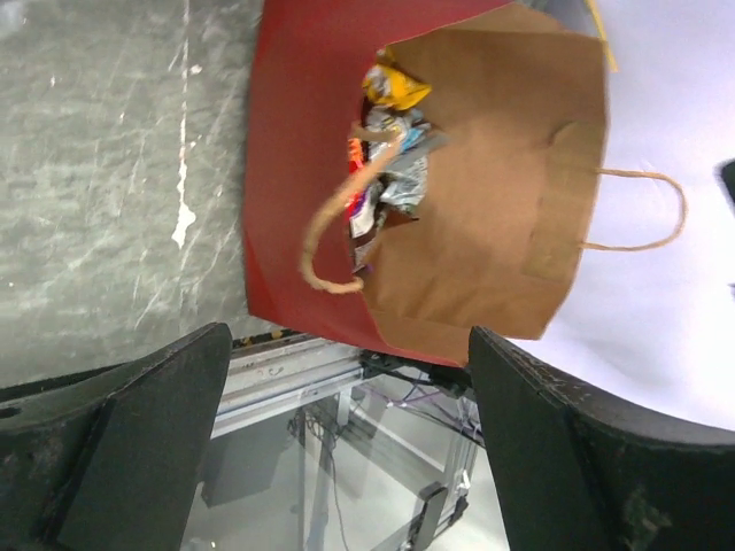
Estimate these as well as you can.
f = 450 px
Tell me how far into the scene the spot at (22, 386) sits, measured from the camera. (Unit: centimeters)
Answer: 34 centimeters
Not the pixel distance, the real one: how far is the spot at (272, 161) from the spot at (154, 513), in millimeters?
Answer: 272 millimeters
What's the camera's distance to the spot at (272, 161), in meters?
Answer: 0.34 meters
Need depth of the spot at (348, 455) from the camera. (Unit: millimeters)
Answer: 1133 millimeters
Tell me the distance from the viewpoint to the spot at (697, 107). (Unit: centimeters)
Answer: 65 centimeters
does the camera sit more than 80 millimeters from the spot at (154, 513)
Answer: yes
